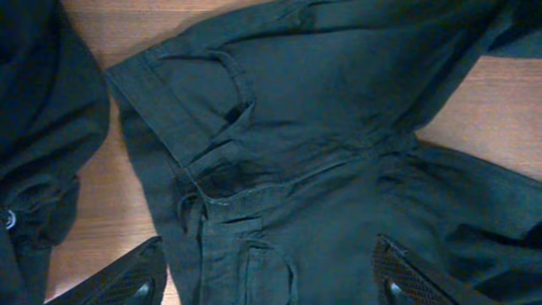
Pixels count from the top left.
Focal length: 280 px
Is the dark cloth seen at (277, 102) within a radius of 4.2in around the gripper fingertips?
No.
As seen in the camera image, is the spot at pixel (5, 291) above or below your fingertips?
Below.
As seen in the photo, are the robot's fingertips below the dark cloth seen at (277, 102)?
Yes.
